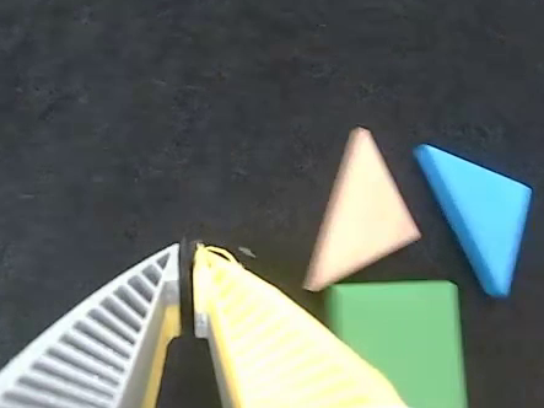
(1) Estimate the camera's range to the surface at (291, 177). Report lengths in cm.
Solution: 16.3 centimetres, roughly.
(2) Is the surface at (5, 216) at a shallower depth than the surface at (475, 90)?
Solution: Yes.
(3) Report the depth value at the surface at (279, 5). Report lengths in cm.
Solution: I'd estimate 17.0 centimetres.
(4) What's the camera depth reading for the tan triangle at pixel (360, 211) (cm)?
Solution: Somewhere near 15.8 centimetres.
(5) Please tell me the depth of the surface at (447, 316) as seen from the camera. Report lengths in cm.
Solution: About 15.9 centimetres from the camera.
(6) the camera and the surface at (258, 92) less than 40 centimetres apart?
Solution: Yes.
